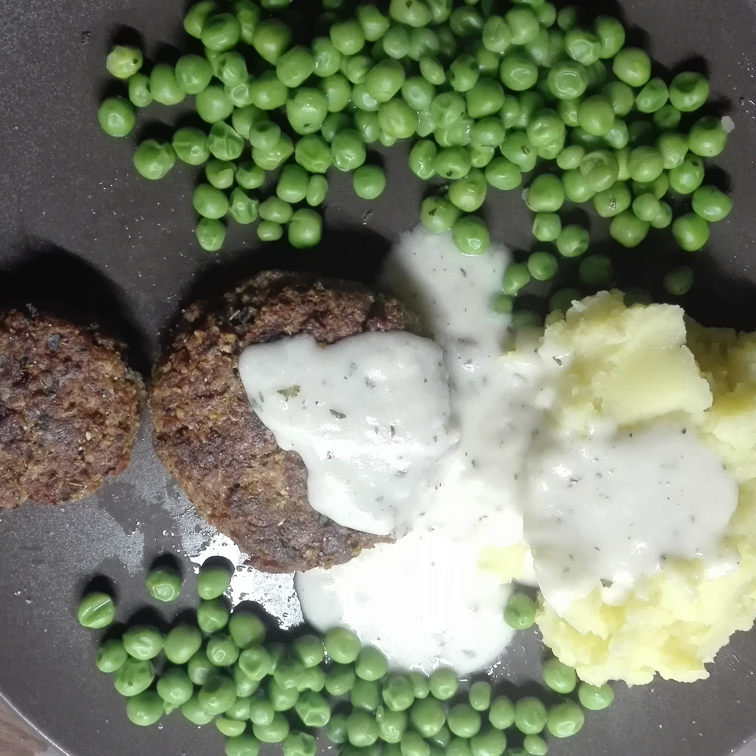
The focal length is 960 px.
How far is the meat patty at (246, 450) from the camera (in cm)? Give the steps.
Opposite edges: (279, 270), (279, 572)
True span ≈ 7.5 cm
Span in pixels = 572 - 270 = 302 px
Distance from the camera = focal length × true span / span in pixels = 960 × 7.5 / 302 = 23.8 cm
